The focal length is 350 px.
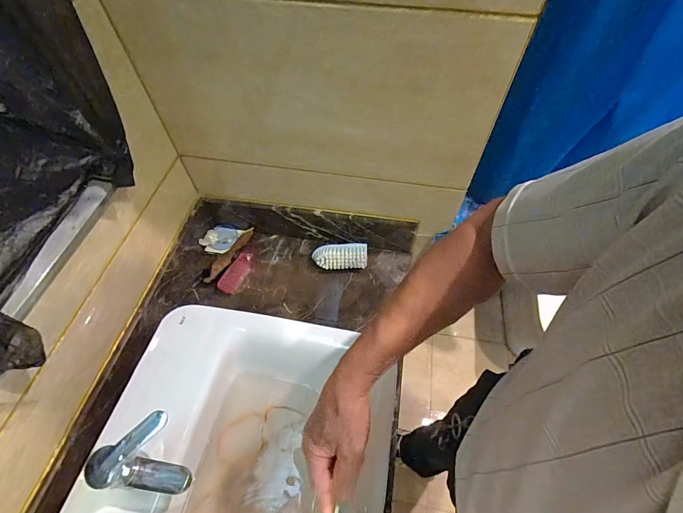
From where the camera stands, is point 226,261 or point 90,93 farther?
point 226,261

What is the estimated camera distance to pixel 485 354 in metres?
1.436

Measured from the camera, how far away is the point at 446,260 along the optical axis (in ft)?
1.367

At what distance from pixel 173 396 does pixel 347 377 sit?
0.412m

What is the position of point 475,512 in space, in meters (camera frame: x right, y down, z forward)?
(0.125, 0.240, 0.328)

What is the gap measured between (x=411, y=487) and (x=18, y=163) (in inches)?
53.49

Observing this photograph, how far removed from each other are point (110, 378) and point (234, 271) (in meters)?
0.310

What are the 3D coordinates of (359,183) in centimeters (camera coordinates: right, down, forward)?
(3.9, -15.6, 74.8)

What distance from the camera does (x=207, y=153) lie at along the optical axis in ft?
2.406

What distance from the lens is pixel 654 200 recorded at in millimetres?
220

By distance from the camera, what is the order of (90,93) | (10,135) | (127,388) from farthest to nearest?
(127,388) > (90,93) > (10,135)

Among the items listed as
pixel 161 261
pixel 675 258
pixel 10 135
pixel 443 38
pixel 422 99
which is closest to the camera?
pixel 675 258

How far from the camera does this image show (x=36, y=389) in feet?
1.665

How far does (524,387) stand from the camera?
29.6cm

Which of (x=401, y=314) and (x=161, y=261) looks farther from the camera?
(x=161, y=261)

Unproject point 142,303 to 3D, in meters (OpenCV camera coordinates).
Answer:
(-0.395, 0.092, 0.694)

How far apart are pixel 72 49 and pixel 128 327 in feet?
1.537

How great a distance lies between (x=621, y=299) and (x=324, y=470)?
0.330 metres

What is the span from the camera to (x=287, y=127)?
674mm

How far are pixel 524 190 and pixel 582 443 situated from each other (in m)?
0.237

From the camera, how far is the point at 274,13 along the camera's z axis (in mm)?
510

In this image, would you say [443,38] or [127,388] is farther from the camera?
[127,388]

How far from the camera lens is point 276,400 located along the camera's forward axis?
66.0 cm
